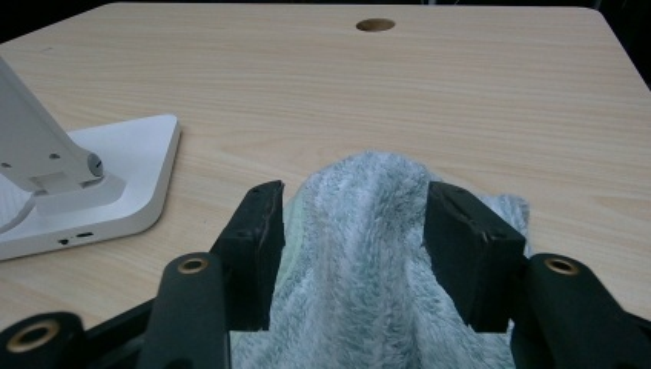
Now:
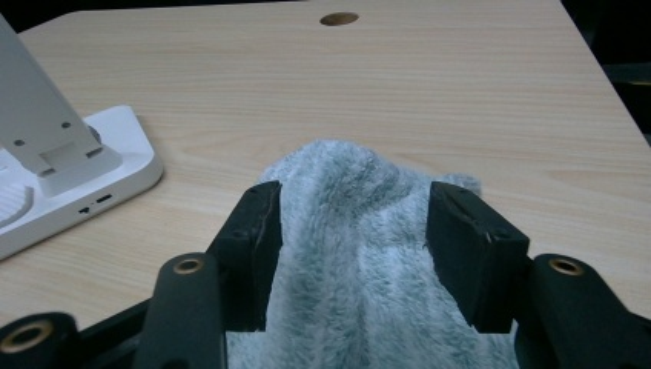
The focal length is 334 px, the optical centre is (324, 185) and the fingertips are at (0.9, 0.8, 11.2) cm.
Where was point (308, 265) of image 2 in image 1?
[366, 279]
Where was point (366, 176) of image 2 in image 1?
[417, 191]
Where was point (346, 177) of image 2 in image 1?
[398, 191]
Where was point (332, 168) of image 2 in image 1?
[386, 181]
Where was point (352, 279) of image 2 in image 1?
[403, 294]
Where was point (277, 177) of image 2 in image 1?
[325, 185]
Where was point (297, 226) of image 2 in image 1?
[353, 239]
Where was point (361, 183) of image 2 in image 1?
[412, 198]
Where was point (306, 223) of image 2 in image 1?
[362, 236]
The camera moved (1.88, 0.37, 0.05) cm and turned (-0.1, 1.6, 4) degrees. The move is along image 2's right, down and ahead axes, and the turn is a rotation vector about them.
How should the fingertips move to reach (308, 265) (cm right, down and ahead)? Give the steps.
Match in image 1: (366, 279)
Lens distortion: small
Without the rotation = (366, 279) rotated by (0.1, -1.6, -4) degrees = (363, 275)
Disparity in x = 363 − 308 = 55 px
Pixels from centre = 363 − 324 = 39 px
Depth = (focal length × move right − pixels from centre × move ahead) / disparity = (334 × 1.88 − 39 × 0.05) / 55 = (627.92 − 1.95) / 55 = 625.97 / 55 = 11.4 cm
Right of the camera = (x − centre x) × depth / focal length = (308 − 324) × 11.4 / 334 = -0.5 cm
Down from the camera = (y − centre y) × depth / focal length = (265 − 185) × 11.4 / 334 = 2.7 cm
From the fingertips = (right, down, depth) − fingertips = (-0.5, 2.7, 11.4) − (0.9, 0.8, 11.2) = (-1.4, 1.9, 0.2) cm
Between the fingers? no
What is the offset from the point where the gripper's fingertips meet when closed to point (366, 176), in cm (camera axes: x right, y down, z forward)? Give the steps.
Match in image 1: (417, 191)
Lens distortion: small
Without the rotation = (417, 191) rotated by (0.1, -1.6, -4) degrees = (407, 184)
Disparity in x = 407 − 366 = 41 px
Pixels from centre = 407 − 324 = 83 px
Depth = (focal length × move right − pixels from centre × move ahead) / disparity = (334 × 1.88 − 83 × 0.05) / 41 = (627.92 − 4.15) / 41 = 623.77 / 41 = 15.2 cm
Right of the camera = (x − centre x) × depth / focal length = (366 − 324) × 15.2 / 334 = 1.9 cm
Down from the camera = (y − centre y) × depth / focal length = (176 − 185) × 15.2 / 334 = -0.4 cm
From the fingertips = (right, down, depth) − fingertips = (1.9, -0.4, 15.2) − (0.9, 0.8, 11.2) = (1.0, -1.2, 4.0) cm
Between the fingers? no
